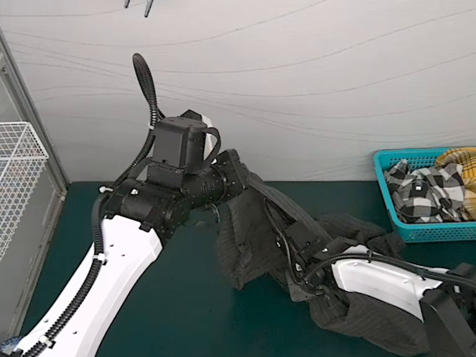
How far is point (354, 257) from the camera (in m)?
0.674
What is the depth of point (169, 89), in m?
1.044
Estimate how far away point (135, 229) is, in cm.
51.1
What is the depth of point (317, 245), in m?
0.790
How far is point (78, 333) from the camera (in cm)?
44.8
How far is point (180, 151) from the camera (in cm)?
55.8
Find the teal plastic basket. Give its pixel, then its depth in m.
(406, 232), 1.060 m
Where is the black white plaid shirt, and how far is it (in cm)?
(424, 195), 108.0 cm
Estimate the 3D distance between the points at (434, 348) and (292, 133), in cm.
75.4
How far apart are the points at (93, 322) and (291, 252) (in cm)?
40.7
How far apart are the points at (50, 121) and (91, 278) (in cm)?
80.1
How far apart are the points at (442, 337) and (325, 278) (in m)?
0.225
